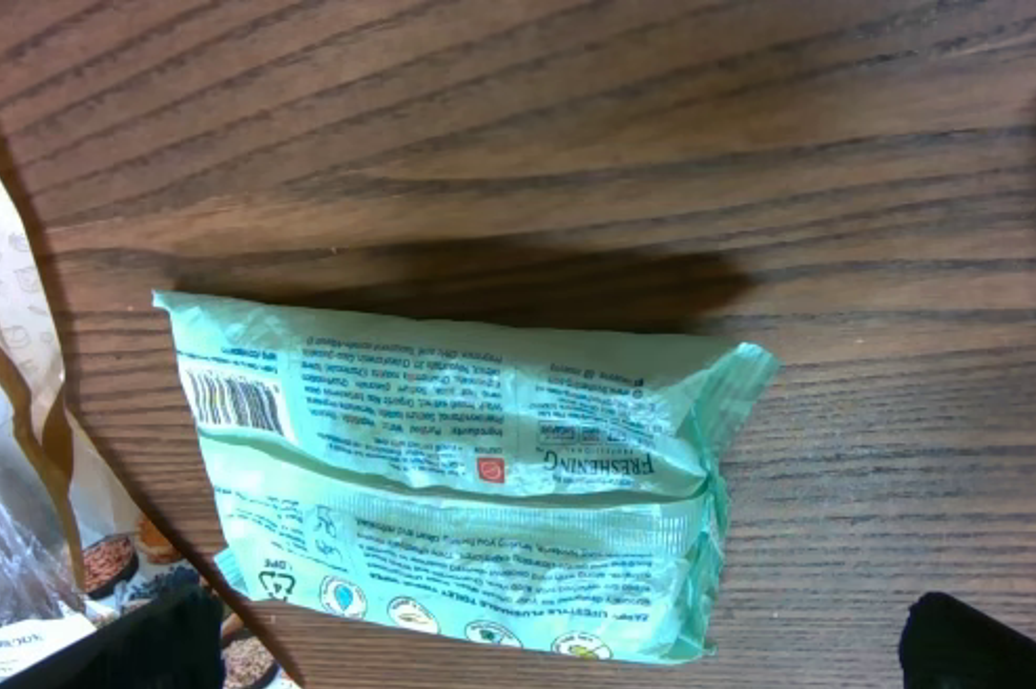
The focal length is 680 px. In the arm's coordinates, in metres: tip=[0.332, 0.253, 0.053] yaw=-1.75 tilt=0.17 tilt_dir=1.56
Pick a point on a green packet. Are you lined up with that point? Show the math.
Green packet: at (465, 465)
Spot straight below the gripper: (611, 481)
Gap right in the image ≈ -0.028 m
Gap up in the image ≈ 0.001 m
Image right, in the arm's axes = (cos(yaw), sin(yaw)) = (cos(-1.75), sin(-1.75)) = (-0.178, -0.984)
Image up, in the arm's axes = (-sin(yaw), cos(yaw)) = (0.984, -0.178)
Move = gap right × image right + gap up × image up = -0.028 × (-0.178, -0.984) + 0.001 × (0.984, -0.178) = (0.006, 0.027) m
Target = tip + move = (0.332, 0.253) + (0.006, 0.027) = (0.338, 0.280) m
Distance to move = √(0.006² + 0.027²) = 0.028 m
Lined up (within 0.02 m)? 0.028 ≥ 0.02, so no
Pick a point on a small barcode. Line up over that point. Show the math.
Small barcode: at (232, 398)
Spot straight below the gripper: (611, 481)
Gap right in the image ≈ -0.080 m
Gap up in the image ≈ 0.007 m
Image right, in the arm's axes = (cos(yaw), sin(yaw)) = (cos(-1.75), sin(-1.75)) = (-0.178, -0.984)
Image up, in the arm's axes = (-sin(yaw), cos(yaw)) = (0.984, -0.178)
Move = gap right × image right + gap up × image up = -0.080 × (-0.178, -0.984) + 0.007 × (0.984, -0.178) = (0.021, 0.077) m
Target = tip + move = (0.332, 0.253) + (0.021, 0.077) = (0.353, 0.330) m
Distance to move = √(0.021² + 0.077²) = 0.080 m
Lined up before the move (within 0.02 m)? 0.080 ≥ 0.02, so no
